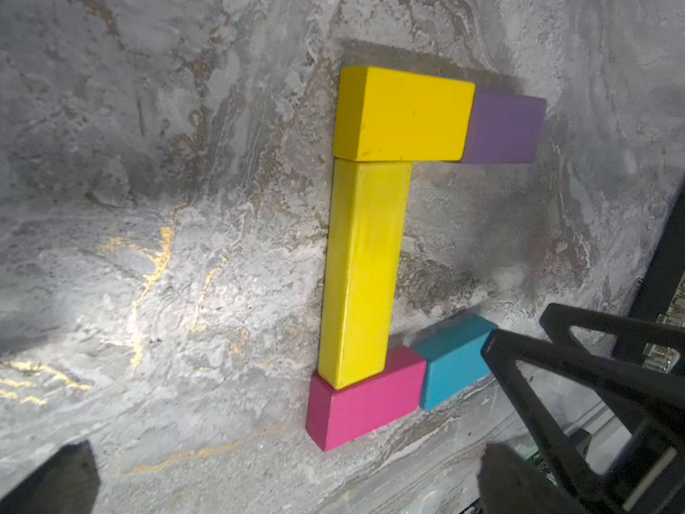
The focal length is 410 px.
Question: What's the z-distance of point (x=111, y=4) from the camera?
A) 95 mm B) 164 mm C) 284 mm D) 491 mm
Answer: A

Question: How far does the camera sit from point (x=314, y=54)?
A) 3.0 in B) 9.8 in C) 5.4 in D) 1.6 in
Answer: C

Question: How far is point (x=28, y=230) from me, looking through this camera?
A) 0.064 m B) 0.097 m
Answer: B

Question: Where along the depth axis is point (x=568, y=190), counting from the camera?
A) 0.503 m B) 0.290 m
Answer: B

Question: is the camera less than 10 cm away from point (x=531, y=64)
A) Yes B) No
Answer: B

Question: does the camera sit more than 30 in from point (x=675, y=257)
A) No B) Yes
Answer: A

